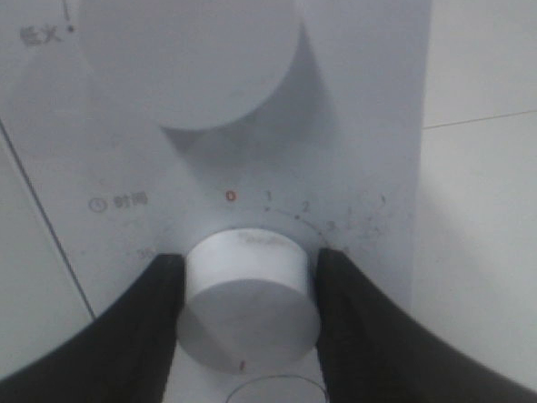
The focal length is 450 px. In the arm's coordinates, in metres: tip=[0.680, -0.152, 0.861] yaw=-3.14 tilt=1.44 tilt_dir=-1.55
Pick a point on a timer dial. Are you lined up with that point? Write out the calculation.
Timer dial: at (187, 40)
Spot straight below the gripper: (247, 285)
Error right in the picture ≈ -0.002 m
Error up in the picture ≈ -0.015 m (measured in the arm's xy plane; from this camera angle, the point appears above the landing spot)
Picture right, in the arm's axes = (cos(yaw), sin(yaw)) = (cos(-3.14), sin(-3.14)) = (-1.000, -0.002)
Picture up, in the arm's axes = (-sin(yaw), cos(yaw)) = (0.002, -1.000)
Move = error right · picture right + error up · picture up = -0.002 · (-1.000, -0.002) + (-0.015) · (0.002, -1.000) = (0.002, 0.015) m
New position = tip + move = (0.680, -0.152) + (0.002, 0.015) = (0.682, -0.137) m
Length of the move = √(0.002² + 0.015²) = 0.015 m
Lined up (within 0.02 m)? 0.015 < 0.02, so yes
